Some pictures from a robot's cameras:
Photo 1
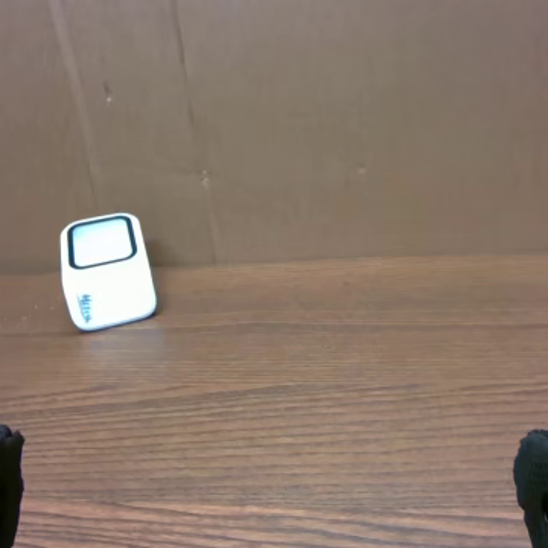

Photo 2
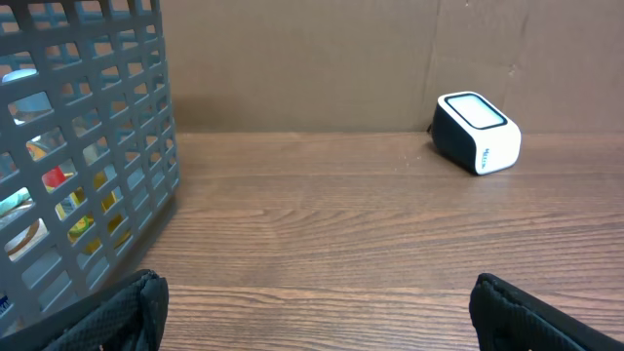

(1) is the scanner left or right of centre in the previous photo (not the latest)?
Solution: left
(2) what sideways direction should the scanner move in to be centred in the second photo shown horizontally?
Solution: left
